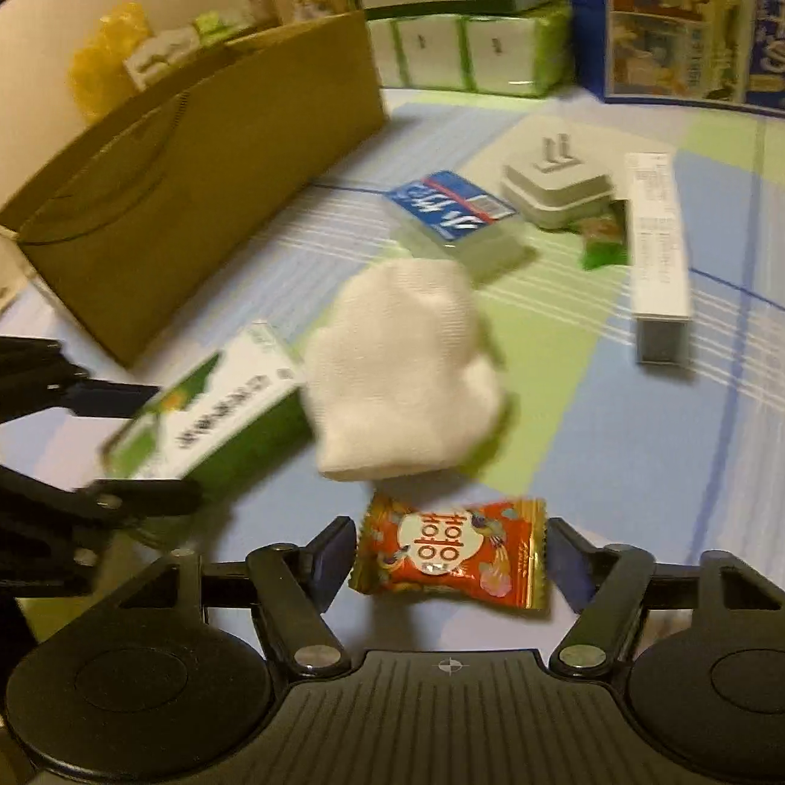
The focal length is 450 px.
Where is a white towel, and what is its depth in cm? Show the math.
Pixel: (401, 394)
Opposite edges: (305, 387), (482, 350)
Size in pixels = √((482 - 305)² + (387 - 350)²) = 181 px
Actual size ≈ 7.4 cm
Depth = focal length · actual size / size in pixels = 450 · 7.4 / 181 = 18.4 cm
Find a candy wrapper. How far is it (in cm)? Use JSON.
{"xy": [485, 552], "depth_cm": 13.6}
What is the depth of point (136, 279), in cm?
23.5
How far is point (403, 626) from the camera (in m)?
0.16
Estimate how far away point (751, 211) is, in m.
0.26
